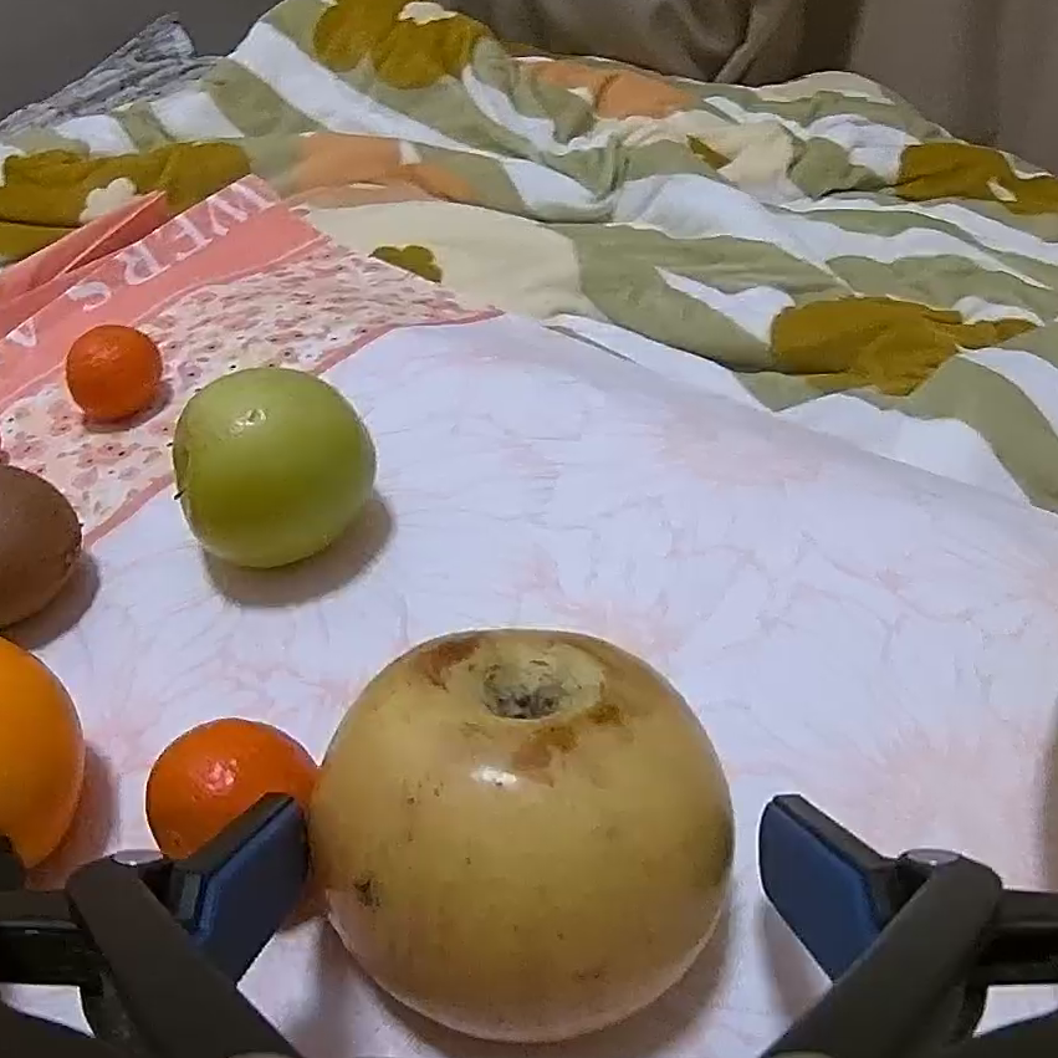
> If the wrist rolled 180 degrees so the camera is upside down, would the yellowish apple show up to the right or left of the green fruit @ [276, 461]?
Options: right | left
left
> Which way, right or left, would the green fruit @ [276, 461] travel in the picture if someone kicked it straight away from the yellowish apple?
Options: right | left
left
